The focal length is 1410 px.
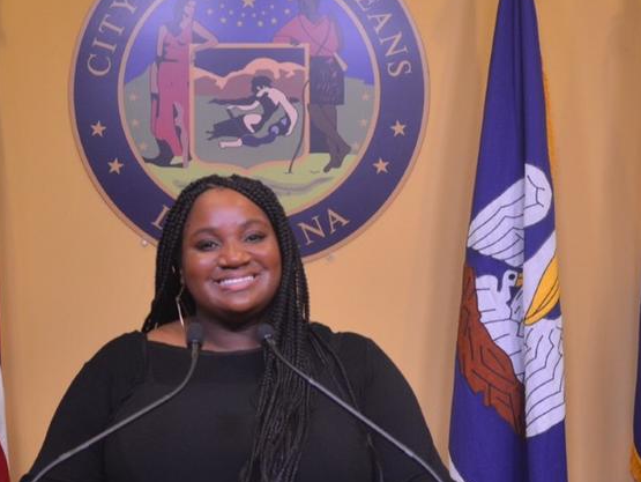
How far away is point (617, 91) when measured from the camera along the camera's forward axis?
3.65 m

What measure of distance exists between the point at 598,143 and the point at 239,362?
1.55m

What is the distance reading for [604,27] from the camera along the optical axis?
367cm

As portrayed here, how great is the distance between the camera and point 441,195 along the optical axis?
360 cm

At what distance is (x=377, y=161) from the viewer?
11.7 feet

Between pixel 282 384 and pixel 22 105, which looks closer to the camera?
pixel 282 384

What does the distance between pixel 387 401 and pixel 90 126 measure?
1.47 meters

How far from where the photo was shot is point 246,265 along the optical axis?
2449 millimetres

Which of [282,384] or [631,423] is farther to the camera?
[631,423]

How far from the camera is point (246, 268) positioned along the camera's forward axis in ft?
8.04

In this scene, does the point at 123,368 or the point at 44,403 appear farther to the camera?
the point at 44,403

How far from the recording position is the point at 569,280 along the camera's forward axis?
3.59 meters

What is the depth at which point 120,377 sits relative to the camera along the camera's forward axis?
7.93ft

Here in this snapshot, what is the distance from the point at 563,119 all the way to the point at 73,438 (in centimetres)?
178

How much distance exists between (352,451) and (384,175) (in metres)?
1.38

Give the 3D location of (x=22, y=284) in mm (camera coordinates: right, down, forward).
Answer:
(-760, 113, 3560)

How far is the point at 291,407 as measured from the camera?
2.30 metres

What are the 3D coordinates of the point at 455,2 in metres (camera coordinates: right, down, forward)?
(0.35, -0.62, 3.66)

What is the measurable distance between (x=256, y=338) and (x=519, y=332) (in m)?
1.09

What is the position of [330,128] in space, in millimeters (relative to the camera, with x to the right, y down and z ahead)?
(26, -285, 3577)

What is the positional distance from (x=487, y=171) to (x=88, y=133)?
1011 mm
